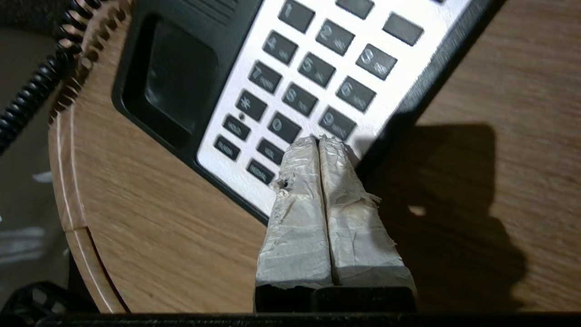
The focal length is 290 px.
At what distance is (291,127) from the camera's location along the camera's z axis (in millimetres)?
131

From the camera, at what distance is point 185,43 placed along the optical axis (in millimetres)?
149

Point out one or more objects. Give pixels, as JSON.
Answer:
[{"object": "keys", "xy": [313, 67]}]

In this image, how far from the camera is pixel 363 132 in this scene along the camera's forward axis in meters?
0.12

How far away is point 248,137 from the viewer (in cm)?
14.0

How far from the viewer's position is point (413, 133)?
14.1 cm

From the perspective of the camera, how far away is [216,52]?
0.454 feet
